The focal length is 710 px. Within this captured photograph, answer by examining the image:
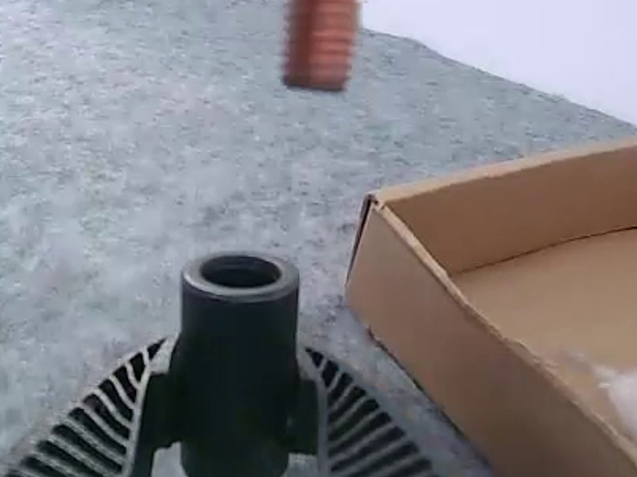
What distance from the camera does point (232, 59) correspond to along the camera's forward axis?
1.487 feet

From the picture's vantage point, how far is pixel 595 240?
313mm

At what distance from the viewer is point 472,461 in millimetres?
201

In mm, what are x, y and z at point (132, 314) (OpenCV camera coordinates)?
(-59, 24, 225)

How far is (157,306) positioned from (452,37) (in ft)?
1.21

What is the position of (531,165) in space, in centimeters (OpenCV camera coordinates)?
(7.7, -2.7, 26.5)

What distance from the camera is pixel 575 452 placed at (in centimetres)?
17.4

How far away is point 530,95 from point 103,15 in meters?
0.30

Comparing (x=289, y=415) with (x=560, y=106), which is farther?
(x=560, y=106)

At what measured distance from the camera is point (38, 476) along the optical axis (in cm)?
8.8

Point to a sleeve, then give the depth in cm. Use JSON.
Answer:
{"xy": [238, 303], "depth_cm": 11.2}

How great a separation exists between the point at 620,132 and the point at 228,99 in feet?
0.79

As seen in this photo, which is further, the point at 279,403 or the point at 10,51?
the point at 10,51

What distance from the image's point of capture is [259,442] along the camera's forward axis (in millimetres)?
120

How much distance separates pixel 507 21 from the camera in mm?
492

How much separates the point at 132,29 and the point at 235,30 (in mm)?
73

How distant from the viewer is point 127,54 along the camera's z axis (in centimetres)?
43.0

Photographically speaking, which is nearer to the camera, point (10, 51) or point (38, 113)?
point (38, 113)
